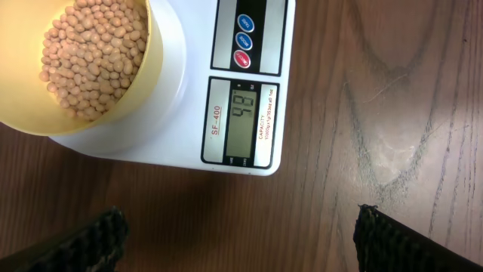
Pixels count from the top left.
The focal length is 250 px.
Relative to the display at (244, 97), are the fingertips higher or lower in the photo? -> lower
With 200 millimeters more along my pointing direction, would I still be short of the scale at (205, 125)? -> no
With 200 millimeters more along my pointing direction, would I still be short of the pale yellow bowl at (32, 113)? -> no
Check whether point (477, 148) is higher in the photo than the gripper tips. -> yes
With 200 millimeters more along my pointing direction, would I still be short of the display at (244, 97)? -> no
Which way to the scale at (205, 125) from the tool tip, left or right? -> left
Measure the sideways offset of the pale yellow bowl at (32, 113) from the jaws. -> left 13.5 centimeters
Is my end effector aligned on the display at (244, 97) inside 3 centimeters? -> yes
